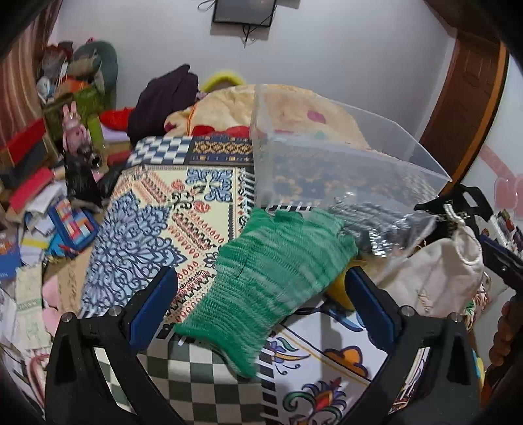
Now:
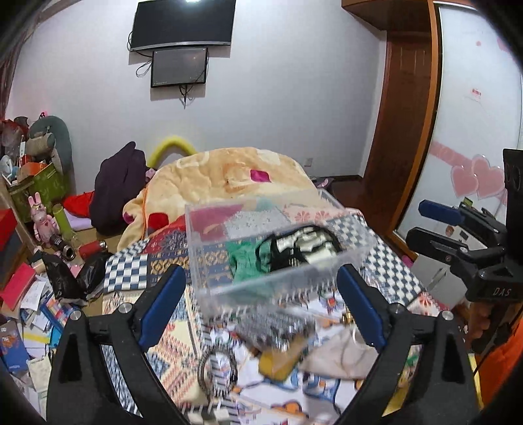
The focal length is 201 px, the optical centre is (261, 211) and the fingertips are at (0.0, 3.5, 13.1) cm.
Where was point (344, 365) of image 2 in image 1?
[425, 298]
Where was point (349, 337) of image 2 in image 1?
[439, 257]
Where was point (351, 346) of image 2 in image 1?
[440, 269]
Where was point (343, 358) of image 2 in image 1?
[427, 286]
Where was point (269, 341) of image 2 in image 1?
[365, 240]
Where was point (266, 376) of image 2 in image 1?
[330, 299]
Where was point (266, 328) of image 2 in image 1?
[358, 223]
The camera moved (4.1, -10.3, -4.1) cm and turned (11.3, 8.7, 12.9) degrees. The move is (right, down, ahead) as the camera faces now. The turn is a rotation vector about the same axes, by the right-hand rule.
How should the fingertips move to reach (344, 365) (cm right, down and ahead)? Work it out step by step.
Same point in image 1: (425, 298)
Lens distortion: too large to triangulate
Depth ≈ 15.9 cm
Right of the camera ≈ 9.2 cm
Down from the camera ≈ 17.2 cm
From the fingertips = (right, down, depth) - fingertips = (9.2, 17.2, 15.9) - (0.0, 3.5, 13.1) = (9.2, 13.7, 2.8) cm
Would closing now pinch that exact spot? no
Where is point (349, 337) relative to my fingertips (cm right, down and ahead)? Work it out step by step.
Same point in image 1: (439, 257)
Lens distortion: too large to triangulate
Depth ≈ 16.3 cm
Right of the camera ≈ 9.1 cm
Down from the camera ≈ 13.0 cm
From the fingertips = (right, down, depth) - fingertips = (9.1, 13.0, 16.3) - (0.0, 3.5, 13.1) = (9.1, 9.5, 3.2) cm
Would closing now pinch that exact spot? no
